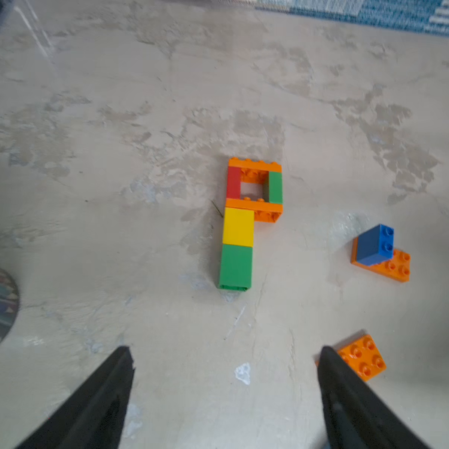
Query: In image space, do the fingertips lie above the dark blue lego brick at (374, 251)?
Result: No.
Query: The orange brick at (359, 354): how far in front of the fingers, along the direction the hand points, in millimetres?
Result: The orange brick at (359, 354): 105 millimetres.
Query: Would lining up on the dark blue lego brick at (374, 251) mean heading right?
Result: Yes
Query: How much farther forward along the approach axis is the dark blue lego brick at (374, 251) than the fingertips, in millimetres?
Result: The dark blue lego brick at (374, 251) is 159 millimetres ahead.
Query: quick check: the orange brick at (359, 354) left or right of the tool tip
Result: Going by the photo, right.
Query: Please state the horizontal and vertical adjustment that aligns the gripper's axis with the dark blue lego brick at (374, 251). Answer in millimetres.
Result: The sideways and vertical offset from the gripper's axis to the dark blue lego brick at (374, 251) is 156 millimetres to the right and 61 millimetres down.
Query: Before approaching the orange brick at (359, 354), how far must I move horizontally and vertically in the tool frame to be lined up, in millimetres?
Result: The sideways and vertical offset from the gripper's axis to the orange brick at (359, 354) is 134 millimetres to the right and 141 millimetres down.
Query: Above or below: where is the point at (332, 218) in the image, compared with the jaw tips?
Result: In the image, the point at (332, 218) is above the jaw tips.
